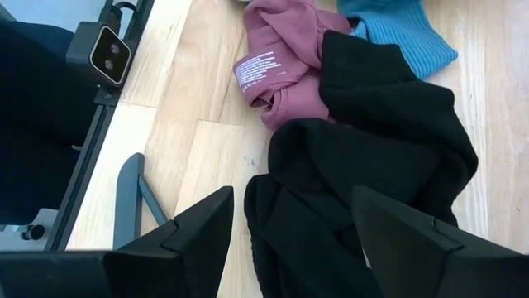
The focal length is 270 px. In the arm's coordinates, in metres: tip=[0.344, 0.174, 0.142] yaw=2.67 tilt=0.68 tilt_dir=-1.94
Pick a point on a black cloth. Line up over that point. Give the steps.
Black cloth: at (397, 149)
Spot straight below the gripper: (290, 214)
Gap right in the picture ≈ 0.083 m
Gap up in the picture ≈ 0.047 m
Picture right, in the arm's axes = (cos(yaw), sin(yaw)) = (cos(2.67), sin(2.67)) = (-0.891, 0.454)
Picture up, in the arm's axes = (-sin(yaw), cos(yaw)) = (-0.454, -0.891)
Move = gap right × picture right + gap up × picture up = 0.083 × (-0.891, 0.454) + 0.047 × (-0.454, -0.891) = (-0.095, -0.004) m
New position = tip + move = (0.344, 0.174) + (-0.095, -0.004) = (0.249, 0.170) m
Length of the move = √((-0.095)² + (-0.004)²) = 0.095 m
Lined up already (within 0.02 m)? 0.095 ≥ 0.02, so no
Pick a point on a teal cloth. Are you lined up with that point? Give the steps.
Teal cloth: at (393, 23)
Spot straight below the gripper: (290, 214)
Gap right in the picture ≈ 0.109 m
Gap up in the picture ≈ 0.188 m
Picture right, in the arm's axes = (cos(yaw), sin(yaw)) = (cos(2.67), sin(2.67)) = (-0.891, 0.454)
Picture up, in the arm's axes = (-sin(yaw), cos(yaw)) = (-0.454, -0.891)
Move = gap right × picture right + gap up × picture up = 0.109 × (-0.891, 0.454) + 0.188 × (-0.454, -0.891) = (-0.182, -0.118) m
New position = tip + move = (0.344, 0.174) + (-0.182, -0.118) = (0.162, 0.056) m
Length of the move = √((-0.182)² + (-0.118)²) = 0.217 m
Lined up (within 0.02 m)? 0.217 ≥ 0.02, so no
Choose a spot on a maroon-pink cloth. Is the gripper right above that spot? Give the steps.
Maroon-pink cloth: at (287, 24)
Spot straight below the gripper: (290, 214)
Gap right in the picture ≈ 0.001 m
Gap up in the picture ≈ 0.169 m
Picture right, in the arm's axes = (cos(yaw), sin(yaw)) = (cos(2.67), sin(2.67)) = (-0.891, 0.454)
Picture up, in the arm's axes = (-sin(yaw), cos(yaw)) = (-0.454, -0.891)
Move = gap right × picture right + gap up × picture up = 0.001 × (-0.891, 0.454) + 0.169 × (-0.454, -0.891) = (-0.078, -0.150) m
New position = tip + move = (0.344, 0.174) + (-0.078, -0.150) = (0.266, 0.024) m
Length of the move = √((-0.078)² + (-0.150)²) = 0.169 m
Lined up (within 0.02 m)? 0.169 ≥ 0.02, so no
